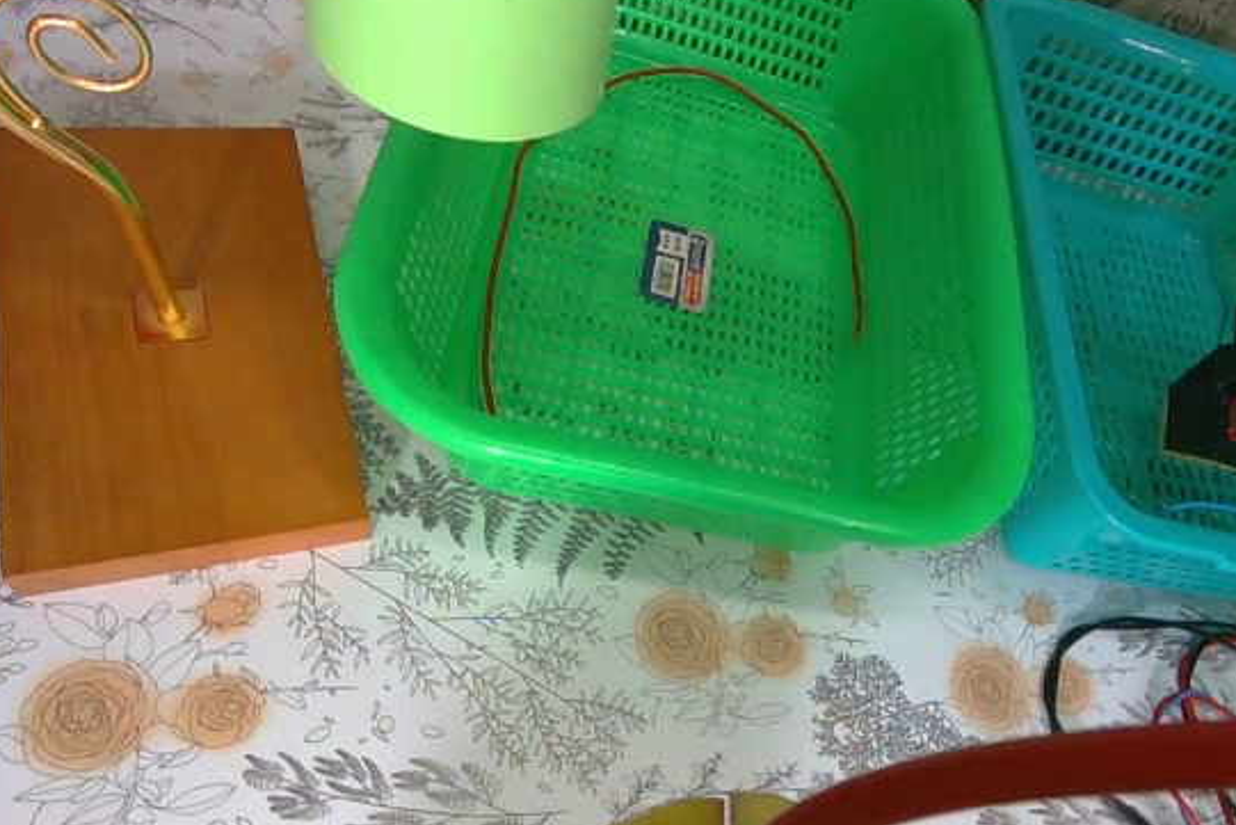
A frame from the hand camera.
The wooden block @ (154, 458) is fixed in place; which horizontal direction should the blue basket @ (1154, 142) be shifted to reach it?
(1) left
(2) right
(1) left

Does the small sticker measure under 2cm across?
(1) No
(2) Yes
(1) No

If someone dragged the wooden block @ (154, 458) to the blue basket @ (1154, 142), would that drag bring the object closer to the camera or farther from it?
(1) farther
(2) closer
(1) farther

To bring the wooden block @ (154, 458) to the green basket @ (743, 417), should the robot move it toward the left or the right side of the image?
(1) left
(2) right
(2) right

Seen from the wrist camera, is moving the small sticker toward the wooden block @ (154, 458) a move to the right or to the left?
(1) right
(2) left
(2) left

